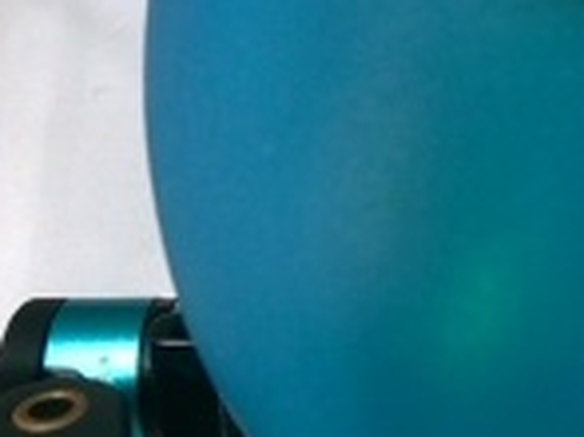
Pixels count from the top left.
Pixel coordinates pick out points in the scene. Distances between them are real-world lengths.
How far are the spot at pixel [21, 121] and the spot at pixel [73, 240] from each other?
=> About 2.4 inches
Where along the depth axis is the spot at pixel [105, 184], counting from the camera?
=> About 13.9 inches
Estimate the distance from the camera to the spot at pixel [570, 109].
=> About 1.6 inches
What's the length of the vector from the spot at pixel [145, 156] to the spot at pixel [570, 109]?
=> About 12.9 inches
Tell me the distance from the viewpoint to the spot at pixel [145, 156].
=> About 14.1 inches
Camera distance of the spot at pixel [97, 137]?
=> About 14.3 inches
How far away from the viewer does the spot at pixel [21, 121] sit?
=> About 14.5 inches
